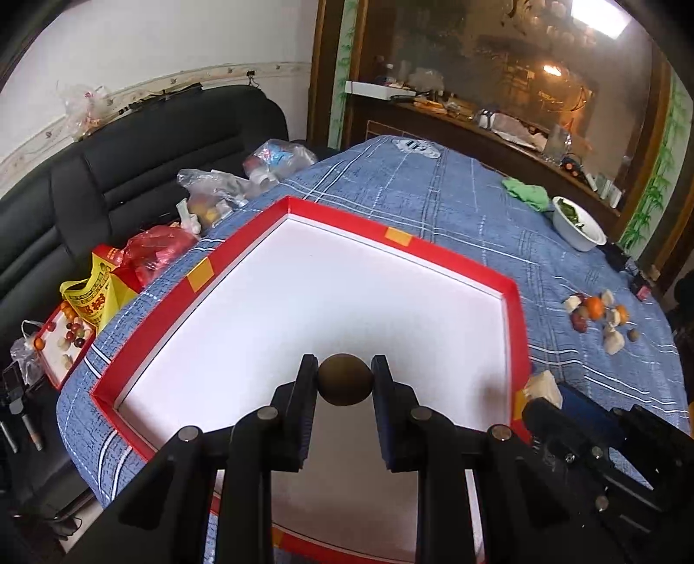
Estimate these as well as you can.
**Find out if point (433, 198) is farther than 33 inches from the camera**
No

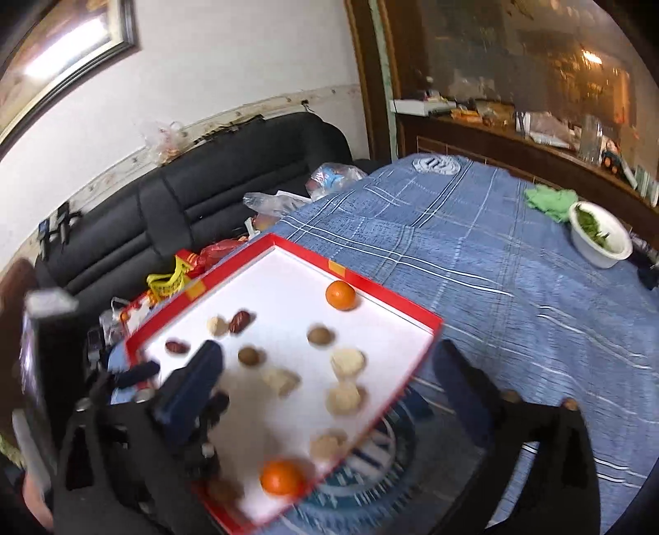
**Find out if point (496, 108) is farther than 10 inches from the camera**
Yes

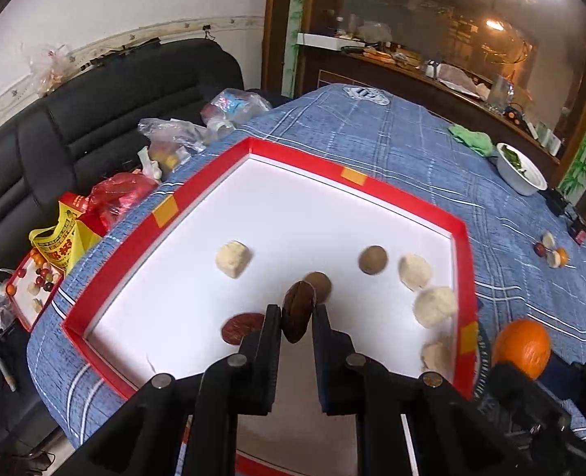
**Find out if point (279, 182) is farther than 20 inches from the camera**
No

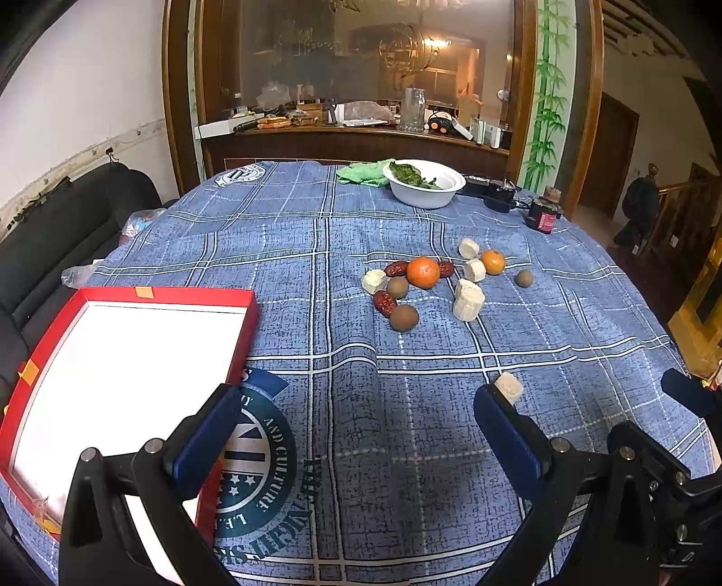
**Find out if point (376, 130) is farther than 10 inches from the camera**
Yes

